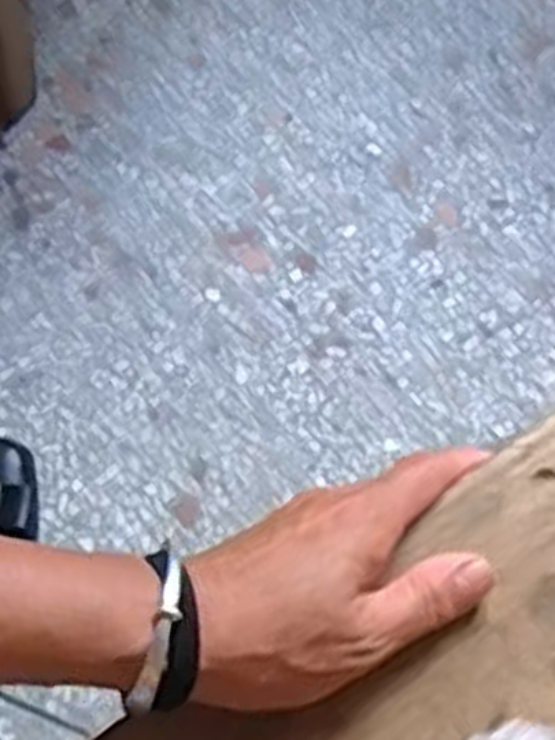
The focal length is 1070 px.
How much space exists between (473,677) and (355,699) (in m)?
0.042

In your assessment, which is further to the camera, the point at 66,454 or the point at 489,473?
the point at 66,454

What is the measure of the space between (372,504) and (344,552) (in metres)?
0.025

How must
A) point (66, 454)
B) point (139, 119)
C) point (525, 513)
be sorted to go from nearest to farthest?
point (525, 513)
point (66, 454)
point (139, 119)

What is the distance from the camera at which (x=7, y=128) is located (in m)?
0.807

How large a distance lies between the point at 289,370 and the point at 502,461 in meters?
0.370

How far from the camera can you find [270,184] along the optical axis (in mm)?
817

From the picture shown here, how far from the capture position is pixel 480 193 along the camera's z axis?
83.2cm

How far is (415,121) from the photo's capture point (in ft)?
2.767

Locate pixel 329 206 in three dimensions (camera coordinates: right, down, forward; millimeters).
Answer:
(40, -126, 818)

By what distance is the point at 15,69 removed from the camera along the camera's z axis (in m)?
0.754

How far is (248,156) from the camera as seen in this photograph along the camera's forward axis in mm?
819

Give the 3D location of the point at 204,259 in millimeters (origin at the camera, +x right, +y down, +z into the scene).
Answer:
(-54, -82, 791)

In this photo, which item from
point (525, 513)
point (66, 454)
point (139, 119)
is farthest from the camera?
point (139, 119)

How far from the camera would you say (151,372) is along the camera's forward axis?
2.520ft

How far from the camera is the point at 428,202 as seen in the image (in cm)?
82.7

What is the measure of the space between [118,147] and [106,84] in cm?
6.0

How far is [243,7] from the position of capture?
0.859 meters

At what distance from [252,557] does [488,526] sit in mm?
93

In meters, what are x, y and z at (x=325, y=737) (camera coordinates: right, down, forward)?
(0.015, 0.121, 0.387)

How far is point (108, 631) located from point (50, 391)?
433 mm

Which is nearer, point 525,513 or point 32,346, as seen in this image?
point 525,513
